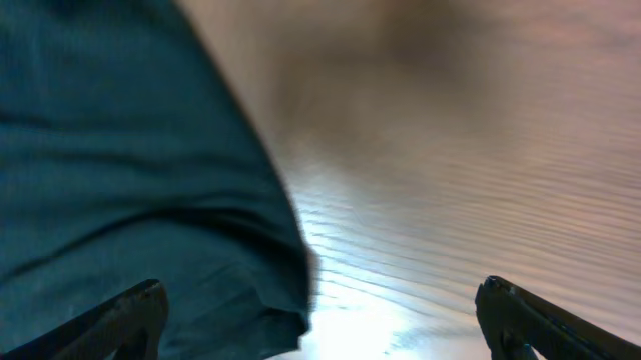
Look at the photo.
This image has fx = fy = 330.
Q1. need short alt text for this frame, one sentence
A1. Blurry close-up of dark folded fabric on a shiny wooden surface, seen from between gripper fingers.

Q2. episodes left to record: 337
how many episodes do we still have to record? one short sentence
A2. There are 337 episodes left to record.

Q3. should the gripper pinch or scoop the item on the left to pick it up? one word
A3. Pinch

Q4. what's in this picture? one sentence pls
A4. A dark teal piece of fabric lies on a brown wood-grain surface, with two black gripper tips at the bottom edge.

Q5. distance from camera to point column 176, row 37?
A5. 0.197 m.

Q6. Depth reading at point column 84, row 42?
A6. 0.200 m.

Q7. From this vantage point, how far off is the dark cloth at column 121, row 190?
A7. 0.209 m.

